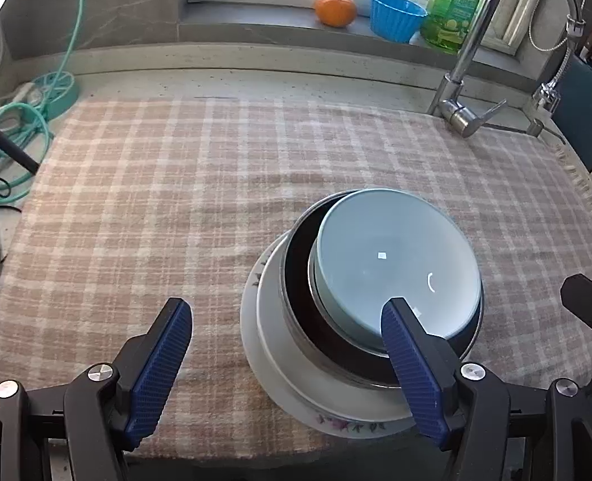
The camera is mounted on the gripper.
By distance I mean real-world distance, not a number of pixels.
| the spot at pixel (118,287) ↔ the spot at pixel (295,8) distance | 58.9cm |
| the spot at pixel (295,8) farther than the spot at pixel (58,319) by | 30.6cm |
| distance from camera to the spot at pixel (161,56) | 50.6cm |
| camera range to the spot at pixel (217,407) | 25.0cm |
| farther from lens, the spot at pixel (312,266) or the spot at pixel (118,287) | the spot at pixel (118,287) |
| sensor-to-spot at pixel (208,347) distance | 27.5cm |
